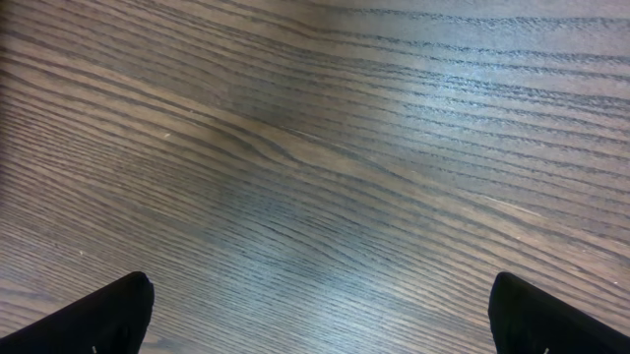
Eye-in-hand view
[INFO] the spot at pixel (74, 82) depth: 0.176 m.
[INFO] shallower of the spot at pixel (391, 206) and the spot at pixel (30, 317): The spot at pixel (391, 206).
[INFO] the spot at pixel (126, 327)–the spot at pixel (30, 317) distance: 0.218 m.
